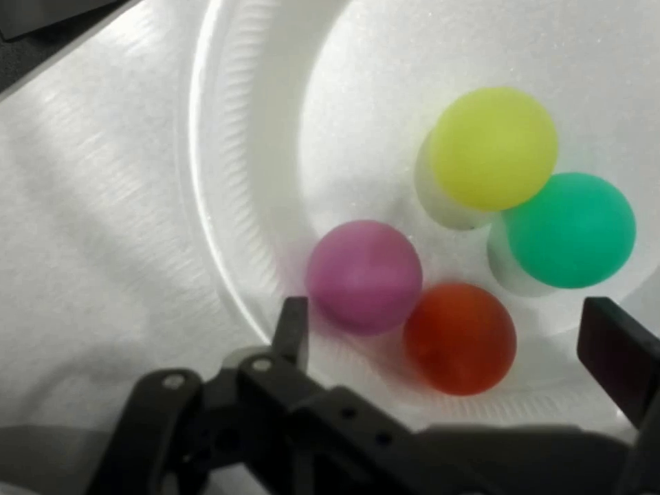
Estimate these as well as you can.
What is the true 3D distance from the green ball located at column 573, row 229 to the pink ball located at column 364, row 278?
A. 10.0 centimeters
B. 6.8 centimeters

B

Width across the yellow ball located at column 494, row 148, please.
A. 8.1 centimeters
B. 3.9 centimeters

B

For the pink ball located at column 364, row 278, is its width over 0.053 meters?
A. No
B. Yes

A

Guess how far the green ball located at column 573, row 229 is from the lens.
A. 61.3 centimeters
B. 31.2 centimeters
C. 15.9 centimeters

C

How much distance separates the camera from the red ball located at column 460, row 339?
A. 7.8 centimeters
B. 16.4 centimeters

B

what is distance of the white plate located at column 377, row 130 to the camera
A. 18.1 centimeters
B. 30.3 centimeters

A

